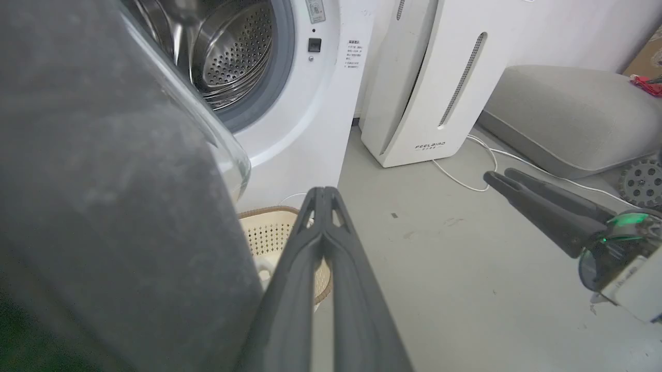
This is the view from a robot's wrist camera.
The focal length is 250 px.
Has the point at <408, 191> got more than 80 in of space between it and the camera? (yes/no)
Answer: No
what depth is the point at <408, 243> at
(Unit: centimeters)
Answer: I'd estimate 73.7 cm.
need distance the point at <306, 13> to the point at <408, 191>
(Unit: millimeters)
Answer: 682 mm
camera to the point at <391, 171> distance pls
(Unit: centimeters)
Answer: The camera is 97.4 cm from the point at <391, 171>.
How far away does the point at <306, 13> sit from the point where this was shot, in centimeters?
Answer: About 37.9 cm from the camera.
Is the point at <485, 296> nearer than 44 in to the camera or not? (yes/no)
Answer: Yes
